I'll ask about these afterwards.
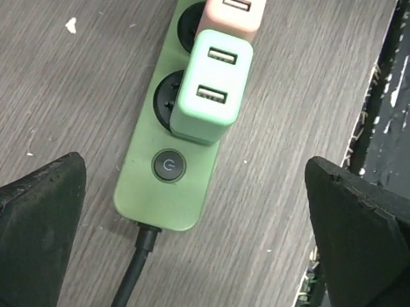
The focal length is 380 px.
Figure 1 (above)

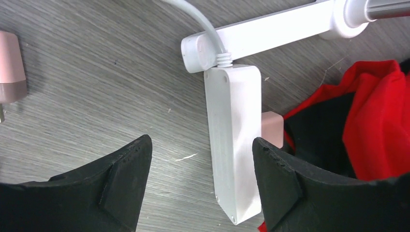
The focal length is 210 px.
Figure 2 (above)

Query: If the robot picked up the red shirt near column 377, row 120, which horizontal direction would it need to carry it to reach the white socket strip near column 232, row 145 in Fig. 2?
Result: left
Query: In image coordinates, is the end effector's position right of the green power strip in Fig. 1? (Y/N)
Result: Y.
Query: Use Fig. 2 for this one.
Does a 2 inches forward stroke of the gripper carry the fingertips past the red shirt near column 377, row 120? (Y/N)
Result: Y.
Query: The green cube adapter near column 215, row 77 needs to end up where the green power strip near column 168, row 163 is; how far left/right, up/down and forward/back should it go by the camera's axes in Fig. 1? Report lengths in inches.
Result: 0.9 to the left, 1.6 down and 1.4 forward
